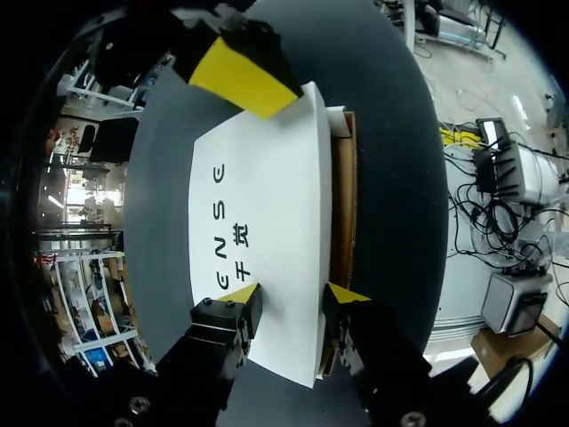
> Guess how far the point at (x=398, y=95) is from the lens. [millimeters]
Roughly 122 mm
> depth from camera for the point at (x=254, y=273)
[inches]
Roughly 4.7 in
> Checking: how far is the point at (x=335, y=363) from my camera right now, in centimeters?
Roughly 14.1 cm
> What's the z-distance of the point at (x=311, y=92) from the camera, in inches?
Roughly 3.6 in
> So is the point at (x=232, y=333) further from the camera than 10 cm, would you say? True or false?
False
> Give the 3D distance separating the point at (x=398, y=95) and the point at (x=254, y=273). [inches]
Roughly 7.5 in
